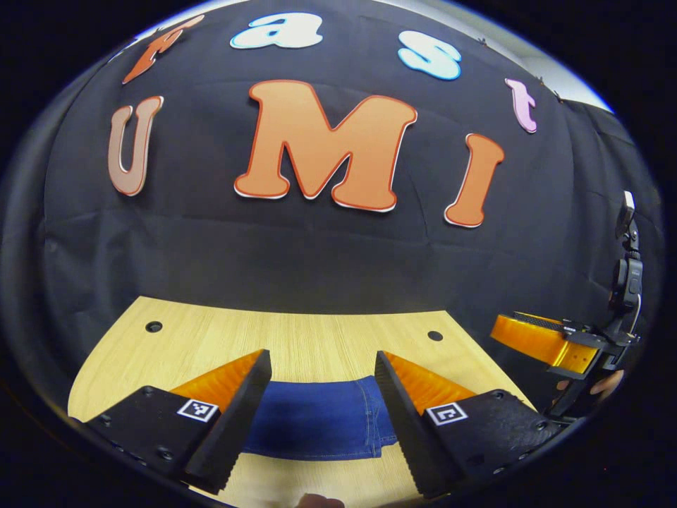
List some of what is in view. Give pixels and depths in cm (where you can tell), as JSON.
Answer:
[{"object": "wooden table", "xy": [305, 338], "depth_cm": 63.8}, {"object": "folded blue jeans", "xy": [312, 427]}]

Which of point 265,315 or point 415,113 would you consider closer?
point 415,113

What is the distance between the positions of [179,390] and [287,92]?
578 mm

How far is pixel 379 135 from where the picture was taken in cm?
46.1

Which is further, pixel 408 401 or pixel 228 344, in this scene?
pixel 228 344

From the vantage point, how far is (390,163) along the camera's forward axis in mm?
499

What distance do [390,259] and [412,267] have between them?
9.1cm

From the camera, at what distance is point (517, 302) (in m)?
0.94

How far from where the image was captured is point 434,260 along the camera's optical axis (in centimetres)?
68.4

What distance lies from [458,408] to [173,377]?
0.59 meters

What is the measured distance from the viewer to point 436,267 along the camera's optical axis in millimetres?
702

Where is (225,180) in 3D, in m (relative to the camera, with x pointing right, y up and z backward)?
(-0.264, 0.198, -0.459)

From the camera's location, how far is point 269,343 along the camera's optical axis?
1.920 feet

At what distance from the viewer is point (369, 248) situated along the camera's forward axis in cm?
62.0

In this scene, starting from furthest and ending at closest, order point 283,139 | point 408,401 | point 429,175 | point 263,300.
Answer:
point 263,300 > point 429,175 > point 283,139 > point 408,401

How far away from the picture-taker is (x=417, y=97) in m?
0.42

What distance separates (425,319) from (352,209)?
586 mm

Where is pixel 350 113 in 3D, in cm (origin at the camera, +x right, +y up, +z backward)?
(3.3, 36.4, -42.1)
